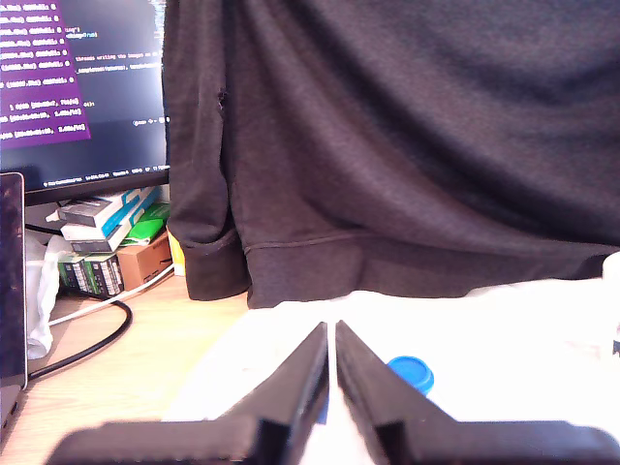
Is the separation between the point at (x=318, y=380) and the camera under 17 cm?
Yes.

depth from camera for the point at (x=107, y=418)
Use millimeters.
334 mm.

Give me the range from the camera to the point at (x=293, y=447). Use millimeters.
77 mm.

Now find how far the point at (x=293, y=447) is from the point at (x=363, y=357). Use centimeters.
3.2 cm.

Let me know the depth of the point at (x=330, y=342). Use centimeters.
11.9 cm.

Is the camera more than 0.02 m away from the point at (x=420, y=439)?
Yes.

